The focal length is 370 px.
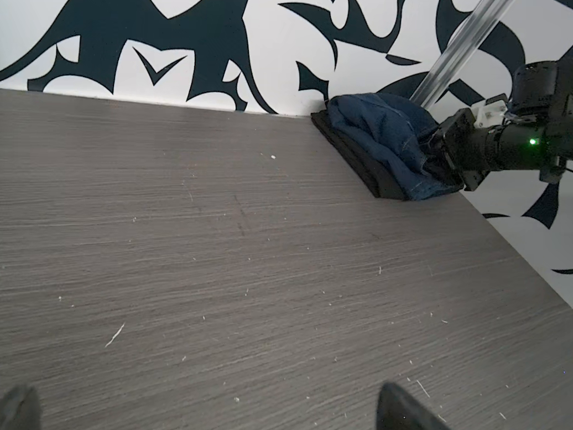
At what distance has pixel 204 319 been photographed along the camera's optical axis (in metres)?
0.347

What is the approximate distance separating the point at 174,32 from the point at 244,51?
12.5cm

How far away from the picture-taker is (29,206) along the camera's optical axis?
12.74 inches

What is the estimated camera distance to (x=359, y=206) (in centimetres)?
59.8

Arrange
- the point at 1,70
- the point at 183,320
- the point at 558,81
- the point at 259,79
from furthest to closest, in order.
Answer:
the point at 259,79 > the point at 558,81 > the point at 1,70 > the point at 183,320

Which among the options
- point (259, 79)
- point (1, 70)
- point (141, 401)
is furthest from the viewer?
point (259, 79)

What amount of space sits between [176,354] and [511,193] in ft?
2.314

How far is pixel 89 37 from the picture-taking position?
0.452m

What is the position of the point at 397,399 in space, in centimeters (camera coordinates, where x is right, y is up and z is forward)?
(2.4, -4.0, 9.6)

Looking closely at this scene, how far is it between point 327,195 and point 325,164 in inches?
2.95

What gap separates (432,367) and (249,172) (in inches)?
11.84

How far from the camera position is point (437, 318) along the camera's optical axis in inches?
20.12

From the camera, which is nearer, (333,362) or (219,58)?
(333,362)

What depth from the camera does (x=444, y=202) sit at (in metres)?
0.728

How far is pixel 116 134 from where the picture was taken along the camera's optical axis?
449 mm

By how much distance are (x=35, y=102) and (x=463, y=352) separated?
0.592m

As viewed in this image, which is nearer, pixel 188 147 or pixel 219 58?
pixel 188 147

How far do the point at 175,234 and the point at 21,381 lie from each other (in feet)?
0.635

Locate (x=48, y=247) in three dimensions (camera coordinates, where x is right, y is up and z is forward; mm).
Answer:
(-221, -29, 308)

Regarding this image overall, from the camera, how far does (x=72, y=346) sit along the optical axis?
10.65 inches

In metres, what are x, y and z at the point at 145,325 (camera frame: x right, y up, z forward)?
(-0.125, -0.091, 0.312)

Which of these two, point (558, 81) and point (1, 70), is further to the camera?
point (558, 81)

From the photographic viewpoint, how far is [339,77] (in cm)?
74.3
